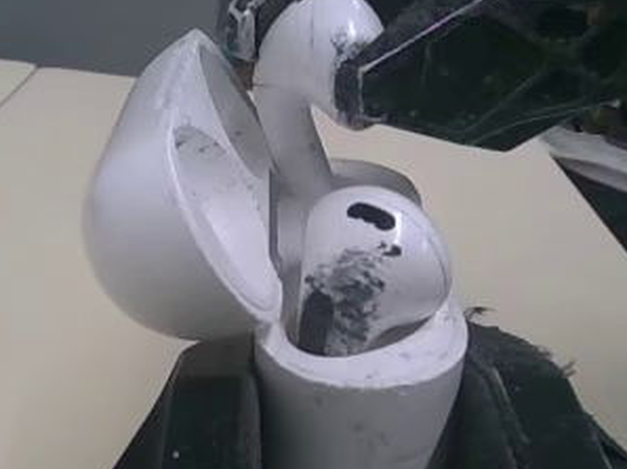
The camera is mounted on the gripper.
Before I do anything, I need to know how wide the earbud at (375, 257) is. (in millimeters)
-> 14 mm
